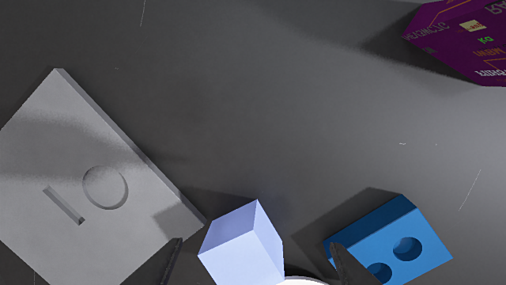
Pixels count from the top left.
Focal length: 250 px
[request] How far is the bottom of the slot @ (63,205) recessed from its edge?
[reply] 0.4 cm.
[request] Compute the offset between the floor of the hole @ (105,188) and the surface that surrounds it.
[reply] 0.3 cm.
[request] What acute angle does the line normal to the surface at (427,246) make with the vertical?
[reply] 0 deg.
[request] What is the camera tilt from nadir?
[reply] 14 deg.
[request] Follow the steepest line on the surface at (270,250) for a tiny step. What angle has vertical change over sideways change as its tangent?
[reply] 89 deg.
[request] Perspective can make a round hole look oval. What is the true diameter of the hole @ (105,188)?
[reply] 3.7 cm.
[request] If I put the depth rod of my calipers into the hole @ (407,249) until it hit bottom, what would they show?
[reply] 0.9 cm.
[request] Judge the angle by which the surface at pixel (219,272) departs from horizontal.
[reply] 0 deg.
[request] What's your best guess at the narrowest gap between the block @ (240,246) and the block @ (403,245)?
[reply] 3.2 cm.
